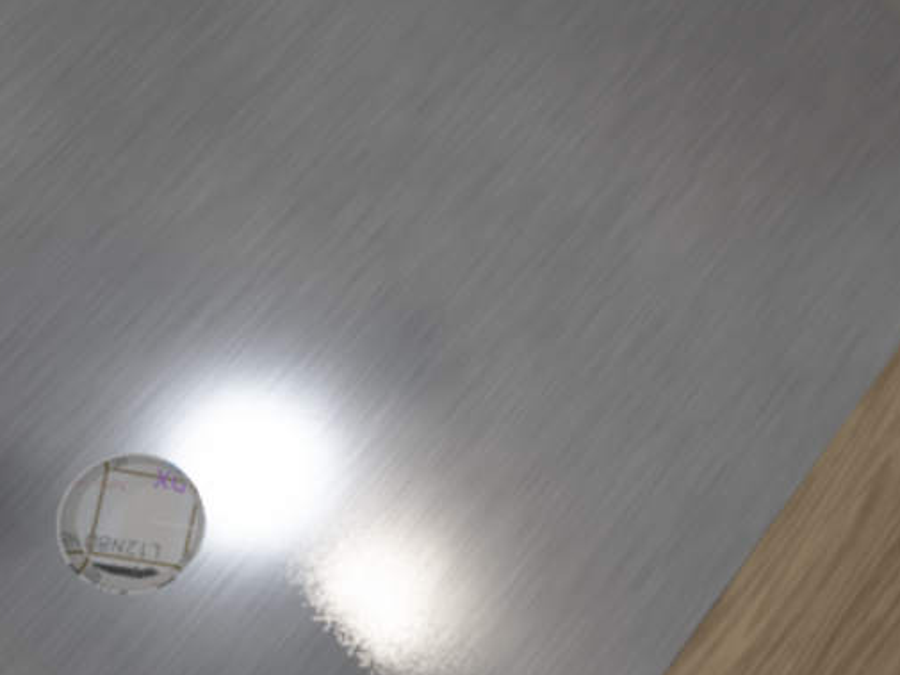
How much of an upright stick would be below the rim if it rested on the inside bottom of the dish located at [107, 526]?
1.1 cm.
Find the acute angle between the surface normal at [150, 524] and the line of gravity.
0°.
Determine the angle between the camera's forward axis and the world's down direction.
13°.
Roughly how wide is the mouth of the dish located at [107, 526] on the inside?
5.4 cm.
